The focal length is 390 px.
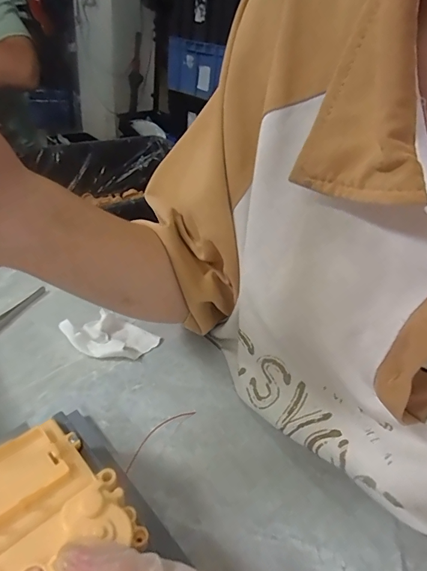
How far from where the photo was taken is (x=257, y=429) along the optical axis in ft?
0.965

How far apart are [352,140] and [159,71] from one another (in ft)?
9.093

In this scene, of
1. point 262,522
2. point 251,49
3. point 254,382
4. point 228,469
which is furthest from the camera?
point 254,382

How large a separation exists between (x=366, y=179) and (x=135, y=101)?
8.787 feet

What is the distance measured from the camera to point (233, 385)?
0.322 metres

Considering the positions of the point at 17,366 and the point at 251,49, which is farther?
the point at 17,366

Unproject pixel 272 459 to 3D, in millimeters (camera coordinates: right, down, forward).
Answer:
(42, 123, 277)

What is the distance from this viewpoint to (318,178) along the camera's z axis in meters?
0.184

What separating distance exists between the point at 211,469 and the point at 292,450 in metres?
0.062

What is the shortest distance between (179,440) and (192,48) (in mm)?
1856

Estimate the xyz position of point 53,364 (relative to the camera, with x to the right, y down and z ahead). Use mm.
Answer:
(-134, 66, 323)

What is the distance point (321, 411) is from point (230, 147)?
0.175 m

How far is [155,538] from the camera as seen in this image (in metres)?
0.226

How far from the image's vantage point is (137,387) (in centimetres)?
31.3

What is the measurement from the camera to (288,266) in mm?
227

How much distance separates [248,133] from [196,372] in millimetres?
196

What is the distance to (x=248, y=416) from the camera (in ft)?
0.987

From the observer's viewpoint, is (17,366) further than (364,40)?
Yes

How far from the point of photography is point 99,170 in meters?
1.106

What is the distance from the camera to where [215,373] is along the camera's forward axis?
13.03 inches

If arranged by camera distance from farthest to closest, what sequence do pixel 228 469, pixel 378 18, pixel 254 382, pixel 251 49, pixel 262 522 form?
pixel 254 382 > pixel 228 469 > pixel 262 522 > pixel 251 49 > pixel 378 18

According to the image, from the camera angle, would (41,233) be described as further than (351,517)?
No

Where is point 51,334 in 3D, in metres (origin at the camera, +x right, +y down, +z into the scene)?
(-0.147, 0.044, 0.348)
